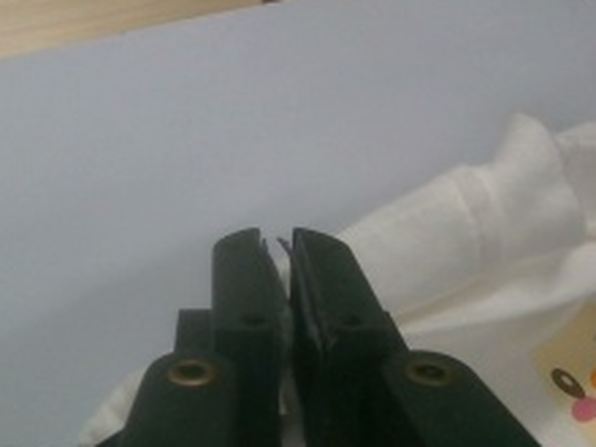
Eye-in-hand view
Operator: How far is the surface at (125,312) from me, looking through this camera in centimetres?
Robot: about 20.2 cm
Operator: How far away does the surface at (293,153) sit from the point where this was shot in centimetres?
Robot: about 27.9 cm
Operator: Looking at this photo, is the surface at (375,58) farther from the camera than the surface at (139,158)? Answer yes or no.
Robot: yes
